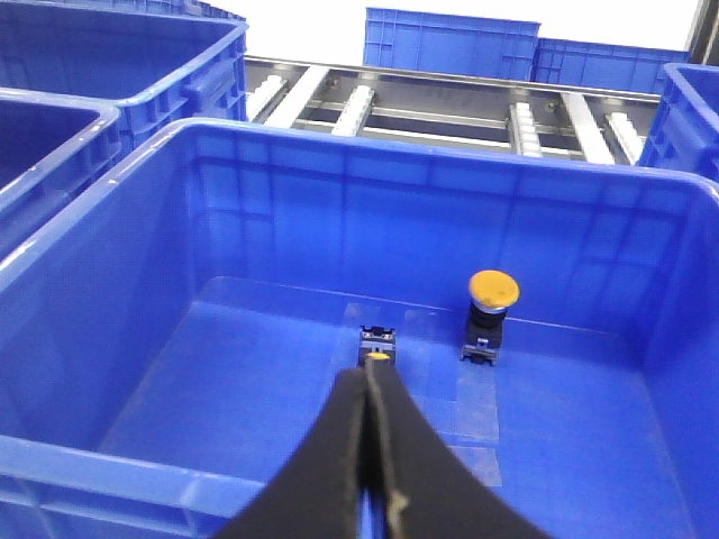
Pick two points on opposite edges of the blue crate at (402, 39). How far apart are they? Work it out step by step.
Actual size ≈ 34.4 cm
Opposite edges: (366, 36), (533, 52)
Apparent size = √((533 − 366)² + (52 − 36)²) = 168 px
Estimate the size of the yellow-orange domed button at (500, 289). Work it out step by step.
Actual size ≈ 3.7 cm
Opposite edges: (469, 289), (518, 289)
Apparent size = 518 − 469 = 49 px
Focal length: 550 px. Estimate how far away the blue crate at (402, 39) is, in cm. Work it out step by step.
Distance from the camera = focal length × actual size / apparent size = 550 × 34.4 / 168 = 112.6 cm
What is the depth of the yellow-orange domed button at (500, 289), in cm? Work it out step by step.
Distance from the camera = focal length × actual size / apparent size = 550 × 3.7 / 49 = 41.5 cm
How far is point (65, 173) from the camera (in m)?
0.400
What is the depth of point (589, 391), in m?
0.435
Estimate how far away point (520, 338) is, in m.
0.477
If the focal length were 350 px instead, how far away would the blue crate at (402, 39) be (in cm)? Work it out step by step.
Distance from the camera = focal length × actual size / apparent size = 350 × 34.4 / 168 = 71.7 cm
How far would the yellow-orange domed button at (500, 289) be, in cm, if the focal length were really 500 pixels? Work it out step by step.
Distance from the camera = focal length × actual size / apparent size = 500 × 3.7 / 49 = 37.8 cm
